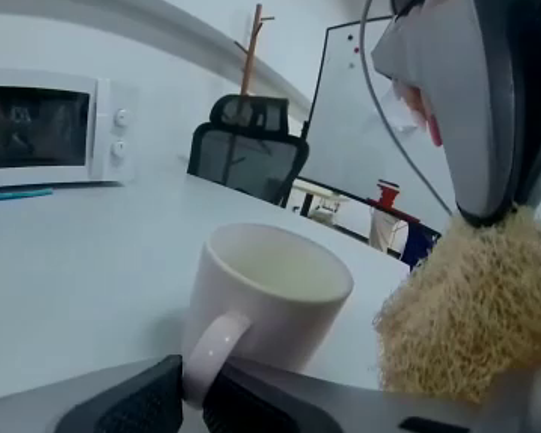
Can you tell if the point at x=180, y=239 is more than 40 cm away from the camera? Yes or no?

No.

